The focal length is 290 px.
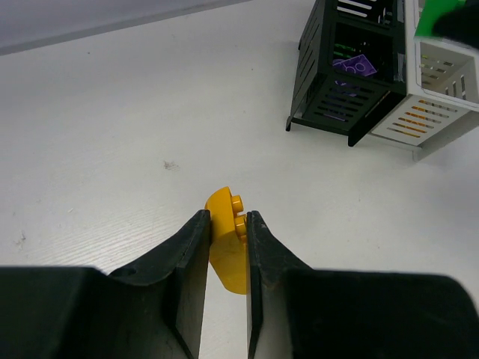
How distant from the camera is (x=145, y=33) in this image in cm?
47.4

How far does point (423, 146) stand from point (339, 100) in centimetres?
17.3

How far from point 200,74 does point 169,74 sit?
48 mm

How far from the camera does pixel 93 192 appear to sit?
0.37 metres

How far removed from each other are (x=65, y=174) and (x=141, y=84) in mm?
170

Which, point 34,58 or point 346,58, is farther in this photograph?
point 34,58

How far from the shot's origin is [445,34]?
0.20 m

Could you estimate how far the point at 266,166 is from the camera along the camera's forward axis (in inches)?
16.40

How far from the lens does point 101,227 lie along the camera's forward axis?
0.36 meters

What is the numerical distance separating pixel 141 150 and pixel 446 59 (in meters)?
0.42

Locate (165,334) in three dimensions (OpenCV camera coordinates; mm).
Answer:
(-16, 34, 65)

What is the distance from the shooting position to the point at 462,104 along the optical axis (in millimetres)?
331

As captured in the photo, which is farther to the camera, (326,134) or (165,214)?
(326,134)

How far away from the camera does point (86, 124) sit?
0.41 m

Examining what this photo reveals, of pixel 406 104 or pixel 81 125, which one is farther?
pixel 81 125

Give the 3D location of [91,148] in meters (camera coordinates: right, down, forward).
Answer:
(-0.196, -0.048, 0.393)

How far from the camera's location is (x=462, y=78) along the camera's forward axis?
372 millimetres
